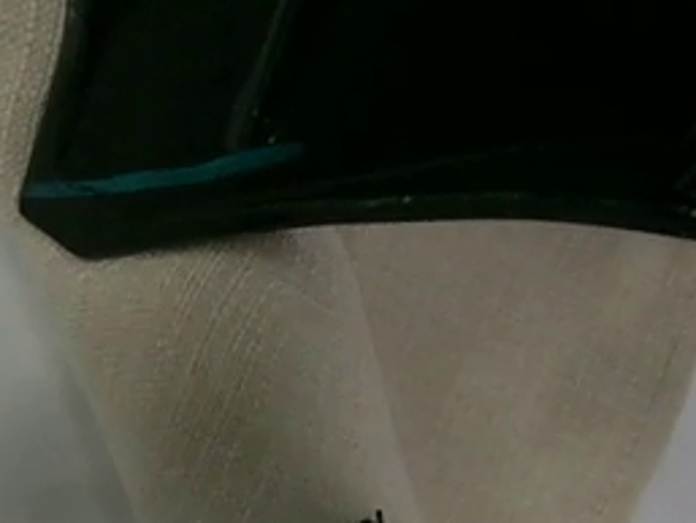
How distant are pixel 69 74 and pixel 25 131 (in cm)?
2.4

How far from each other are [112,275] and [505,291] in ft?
0.284

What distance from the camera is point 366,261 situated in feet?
0.622

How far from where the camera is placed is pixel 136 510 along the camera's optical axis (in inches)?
6.31

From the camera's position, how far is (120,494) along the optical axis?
0.172 meters

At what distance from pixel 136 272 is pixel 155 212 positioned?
0.71 inches

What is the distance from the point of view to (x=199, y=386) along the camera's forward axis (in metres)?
0.147

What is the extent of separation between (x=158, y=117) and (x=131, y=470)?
0.058 meters

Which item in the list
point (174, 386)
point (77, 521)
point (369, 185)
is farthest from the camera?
point (77, 521)

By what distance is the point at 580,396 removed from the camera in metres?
0.220

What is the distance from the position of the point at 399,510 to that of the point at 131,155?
7.9 cm

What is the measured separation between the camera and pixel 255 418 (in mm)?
149

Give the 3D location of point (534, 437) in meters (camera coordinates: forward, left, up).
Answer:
(0.215, -0.036, -0.035)

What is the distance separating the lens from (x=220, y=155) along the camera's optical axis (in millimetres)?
120

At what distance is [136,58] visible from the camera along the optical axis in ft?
0.389

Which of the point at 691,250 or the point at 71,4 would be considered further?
the point at 691,250

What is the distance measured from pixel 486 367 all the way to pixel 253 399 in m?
0.070

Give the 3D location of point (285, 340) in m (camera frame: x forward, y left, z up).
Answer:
(0.149, 0.009, -0.011)

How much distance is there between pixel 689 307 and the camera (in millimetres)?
229

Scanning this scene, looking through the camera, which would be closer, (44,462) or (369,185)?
(369,185)

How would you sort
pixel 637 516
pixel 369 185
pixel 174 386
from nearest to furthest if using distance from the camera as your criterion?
pixel 369 185
pixel 174 386
pixel 637 516

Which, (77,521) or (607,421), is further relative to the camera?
(607,421)

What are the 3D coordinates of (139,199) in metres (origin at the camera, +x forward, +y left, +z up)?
(0.128, 0.025, 0.008)
